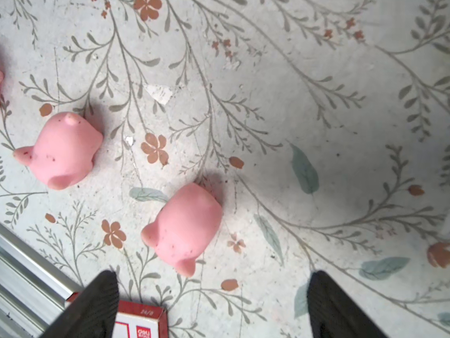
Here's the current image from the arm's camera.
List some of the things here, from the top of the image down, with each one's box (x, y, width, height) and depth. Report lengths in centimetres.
- pink pig toy: [13, 113, 90, 77], 14.4 cm
- pink pig toy: [141, 183, 81, 94], 13.3 cm

